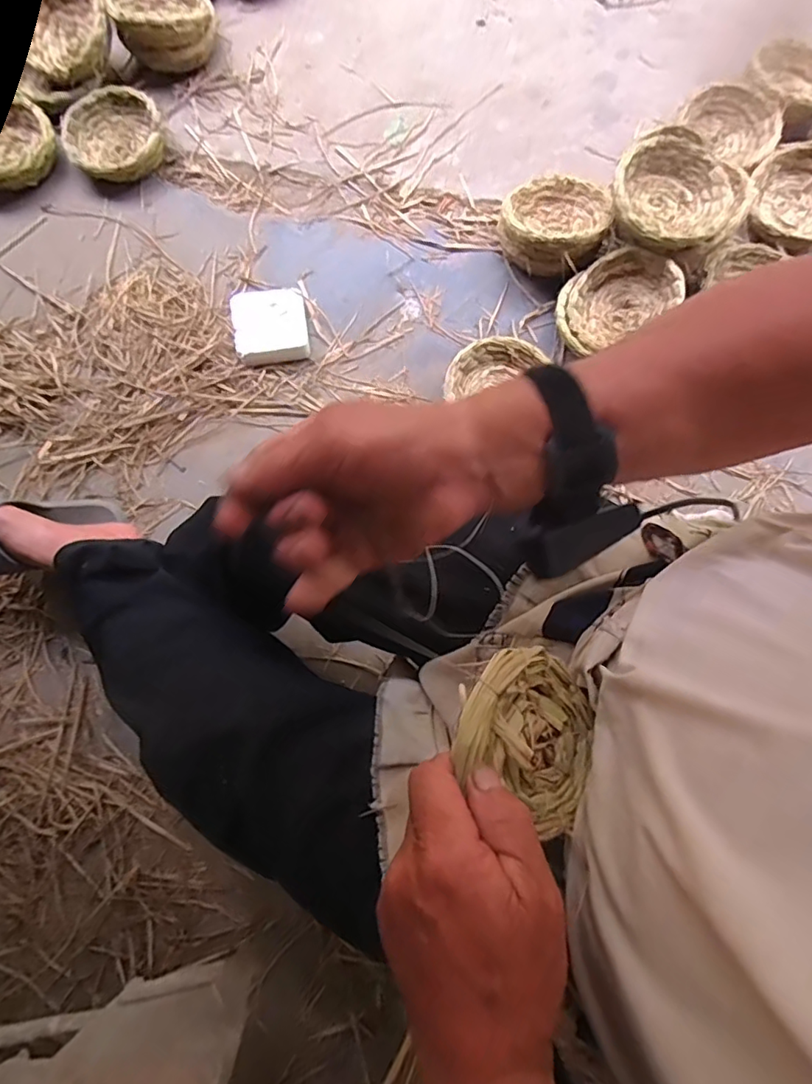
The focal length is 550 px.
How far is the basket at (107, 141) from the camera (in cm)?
104.4
